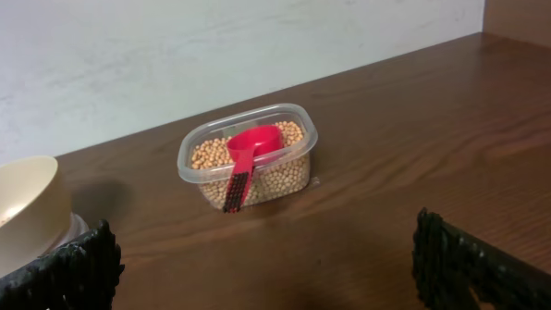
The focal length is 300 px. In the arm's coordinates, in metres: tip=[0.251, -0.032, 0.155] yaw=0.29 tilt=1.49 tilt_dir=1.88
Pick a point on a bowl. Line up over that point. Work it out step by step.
Bowl: at (18, 197)
Where the gripper would land: below the image
Offset right in the image ≈ -0.337 m
Offset up in the image ≈ 0.225 m
Image right, in the arm's axes = (cos(yaw), sin(yaw)) = (cos(0.29), sin(0.29)) = (0.958, 0.286)
Image up, in the arm's axes = (-sin(yaw), cos(yaw)) = (-0.286, 0.958)
Move = offset right × image right + offset up × image up = -0.337 × (0.958, 0.286) + 0.225 × (-0.286, 0.958) = (-0.387, 0.119) m
Target = tip + move = (0.251, -0.032) + (-0.387, 0.119) = (-0.136, 0.087) m
Distance to move = √((-0.387)² + 0.119²) = 0.405 m
Lined up before the move (within 0.02 m)? 0.405 ≥ 0.02, so no
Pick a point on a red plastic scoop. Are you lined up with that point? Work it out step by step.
Red plastic scoop: at (256, 142)
Where the gripper would land: below the image
Offset right in the image ≈ -0.029 m
Offset up in the image ≈ 0.243 m
Image right, in the arm's axes = (cos(yaw), sin(yaw)) = (cos(0.29), sin(0.29)) = (0.958, 0.286)
Image up, in the arm's axes = (-sin(yaw), cos(yaw)) = (-0.286, 0.958)
Move = offset right × image right + offset up × image up = -0.029 × (0.958, 0.286) + 0.243 × (-0.286, 0.958) = (-0.097, 0.224) m
Target = tip + move = (0.251, -0.032) + (-0.097, 0.224) = (0.154, 0.192) m
Distance to move = √((-0.097)² + 0.224²) = 0.244 m
Lined up (within 0.02 m)? 0.244 ≥ 0.02, so no
